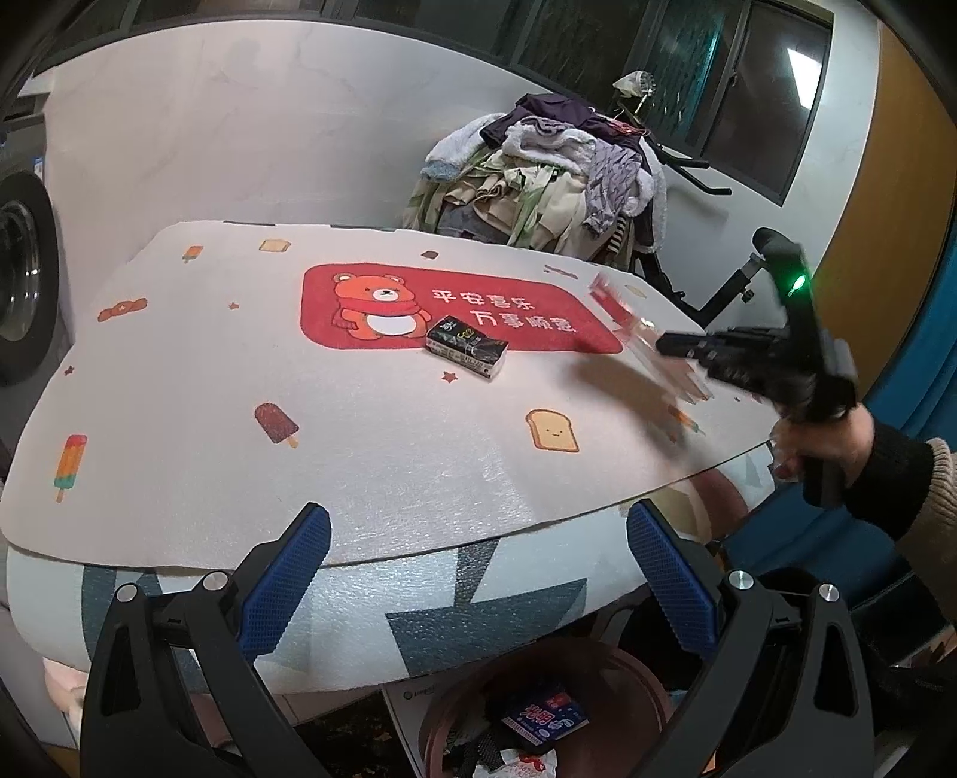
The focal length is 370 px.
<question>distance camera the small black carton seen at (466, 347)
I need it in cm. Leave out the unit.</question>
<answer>30.7</answer>
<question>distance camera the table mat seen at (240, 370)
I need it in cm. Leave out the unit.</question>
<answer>23.3</answer>
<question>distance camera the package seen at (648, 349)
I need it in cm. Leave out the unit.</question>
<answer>31.1</answer>
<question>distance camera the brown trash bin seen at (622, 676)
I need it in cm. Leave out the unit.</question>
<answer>29.2</answer>
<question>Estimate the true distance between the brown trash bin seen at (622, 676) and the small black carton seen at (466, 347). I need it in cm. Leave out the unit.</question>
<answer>38.3</answer>
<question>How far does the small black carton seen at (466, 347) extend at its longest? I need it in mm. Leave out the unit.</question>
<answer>68</answer>
